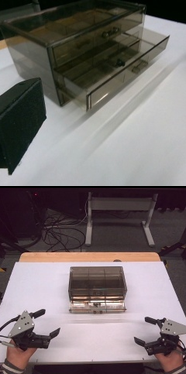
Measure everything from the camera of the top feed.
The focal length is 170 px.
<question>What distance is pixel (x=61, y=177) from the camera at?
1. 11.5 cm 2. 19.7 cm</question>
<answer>2</answer>
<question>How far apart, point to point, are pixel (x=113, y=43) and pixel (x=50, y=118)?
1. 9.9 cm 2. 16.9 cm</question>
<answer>2</answer>
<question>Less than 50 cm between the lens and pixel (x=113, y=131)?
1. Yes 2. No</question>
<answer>1</answer>
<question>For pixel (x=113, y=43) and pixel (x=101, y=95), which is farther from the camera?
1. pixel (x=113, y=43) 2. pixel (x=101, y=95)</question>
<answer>1</answer>
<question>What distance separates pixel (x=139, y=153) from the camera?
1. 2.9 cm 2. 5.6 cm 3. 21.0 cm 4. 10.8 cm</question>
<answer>3</answer>
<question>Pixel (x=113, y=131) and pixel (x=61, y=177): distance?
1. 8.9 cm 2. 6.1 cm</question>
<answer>1</answer>
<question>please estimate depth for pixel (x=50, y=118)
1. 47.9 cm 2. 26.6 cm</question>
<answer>2</answer>
